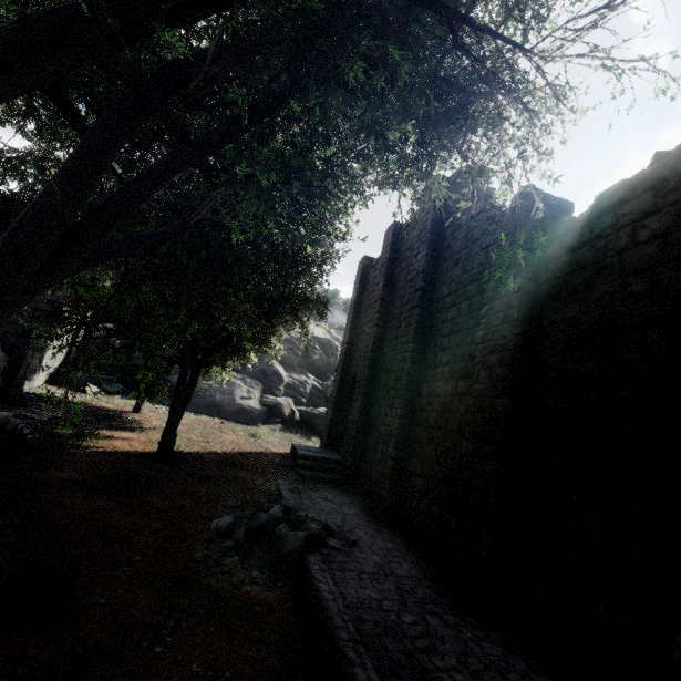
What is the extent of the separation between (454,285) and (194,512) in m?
9.87

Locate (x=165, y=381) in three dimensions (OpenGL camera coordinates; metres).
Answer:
(-13.17, -3.08, -26.93)

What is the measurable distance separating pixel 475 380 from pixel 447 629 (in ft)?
15.8

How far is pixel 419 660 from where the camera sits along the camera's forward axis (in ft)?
16.1

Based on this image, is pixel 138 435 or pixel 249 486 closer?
pixel 249 486

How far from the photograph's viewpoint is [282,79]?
296 cm

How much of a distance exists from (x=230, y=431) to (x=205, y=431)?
8.91 ft

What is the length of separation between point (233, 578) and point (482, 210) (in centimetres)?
1137

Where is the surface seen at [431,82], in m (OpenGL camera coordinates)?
(0.91, 2.58, -3.51)

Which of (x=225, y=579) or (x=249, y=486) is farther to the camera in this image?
(x=249, y=486)

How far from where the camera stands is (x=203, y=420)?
22.8 meters

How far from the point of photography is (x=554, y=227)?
301 inches

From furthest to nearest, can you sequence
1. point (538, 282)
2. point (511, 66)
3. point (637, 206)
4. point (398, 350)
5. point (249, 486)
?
point (398, 350)
point (249, 486)
point (538, 282)
point (637, 206)
point (511, 66)

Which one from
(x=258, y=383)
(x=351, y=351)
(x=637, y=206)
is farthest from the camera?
(x=258, y=383)

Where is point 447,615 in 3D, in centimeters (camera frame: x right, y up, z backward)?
(191, -487, -631)

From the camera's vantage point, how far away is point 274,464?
52.3ft

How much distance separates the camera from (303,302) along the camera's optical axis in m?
16.5

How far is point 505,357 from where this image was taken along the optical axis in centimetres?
761

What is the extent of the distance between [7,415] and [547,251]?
13.2m

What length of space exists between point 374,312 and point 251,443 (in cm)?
962

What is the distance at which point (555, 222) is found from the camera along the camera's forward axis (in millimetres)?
8272

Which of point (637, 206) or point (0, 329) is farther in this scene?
point (637, 206)

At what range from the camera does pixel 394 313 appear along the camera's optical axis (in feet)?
51.9
